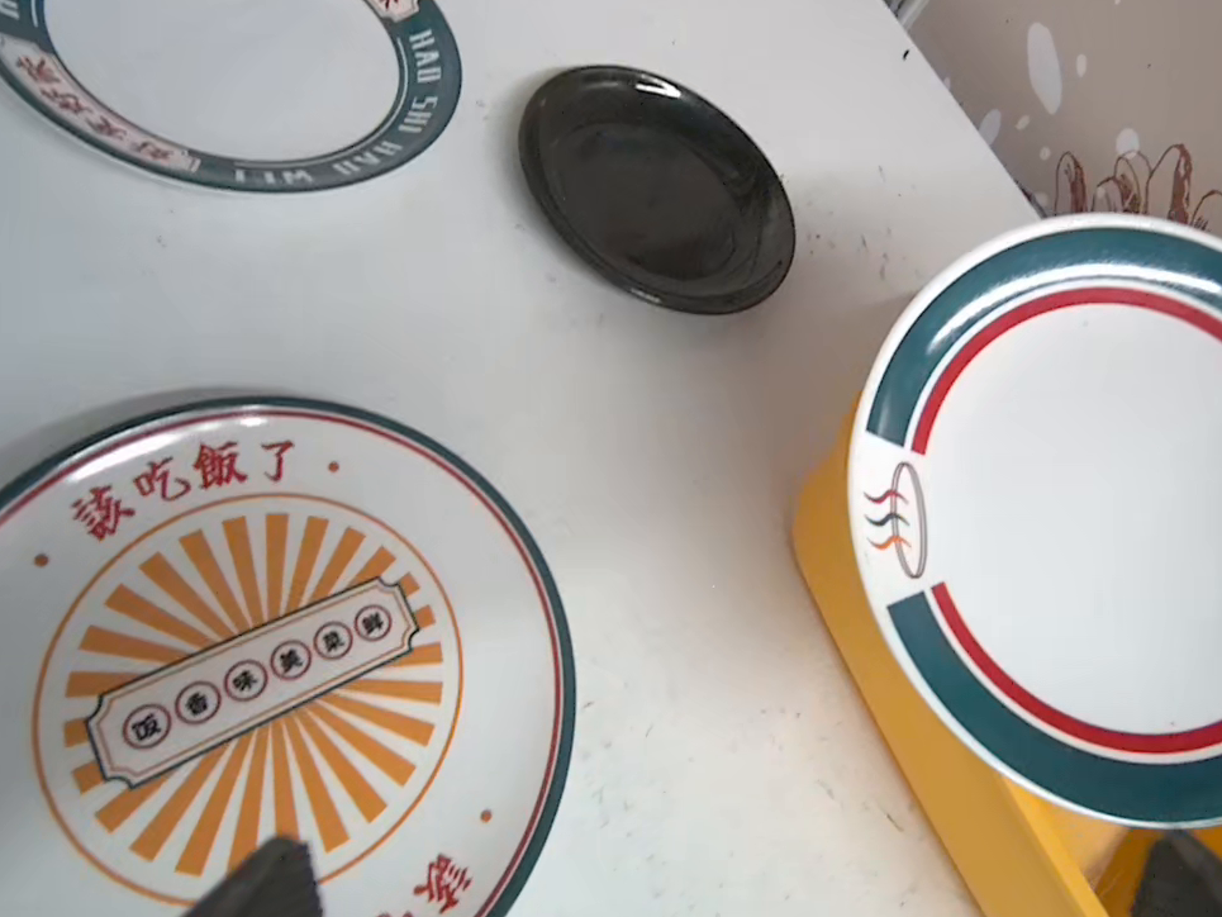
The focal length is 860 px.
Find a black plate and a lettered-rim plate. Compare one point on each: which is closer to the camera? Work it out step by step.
Black plate: at (656, 185), depth ≈ 44.8 cm
Lettered-rim plate: at (1070, 269), depth ≈ 29.3 cm
Comparison: 29.3 < 44.8
Closer to the camera: lettered-rim plate
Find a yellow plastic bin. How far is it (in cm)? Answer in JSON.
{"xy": [1027, 850], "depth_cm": 28.6}
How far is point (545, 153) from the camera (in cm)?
40.6
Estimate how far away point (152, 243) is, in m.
0.314
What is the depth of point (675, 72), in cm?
51.4
